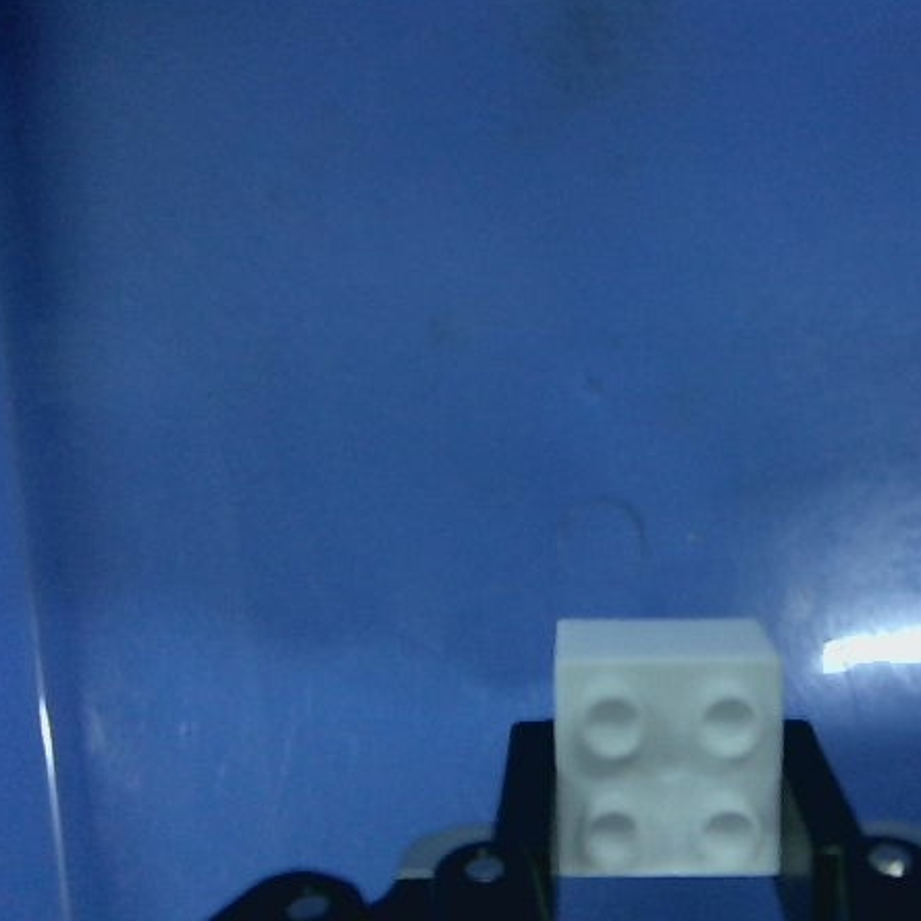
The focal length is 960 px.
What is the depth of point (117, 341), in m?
0.169
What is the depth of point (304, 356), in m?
0.170
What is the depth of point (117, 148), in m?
0.167
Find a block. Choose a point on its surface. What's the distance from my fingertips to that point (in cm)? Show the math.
Where the fingertips would meet: at (670, 771), depth: about 16.0 cm
Block: at (666, 703), depth: about 14.3 cm
Forward = object depth - fingertip depth = 14.3 - 16.0 = -1.7 cm
Right of the fingertips: about -0.2 cm
Down from the fingertips: about -1.6 cm
Straight-line distance = sqrt(forward^2 + right^2 + down^2) = sqrt((-1.7)^2 + (-0.2)^2 + (-1.6)^2) = 2.3 cm
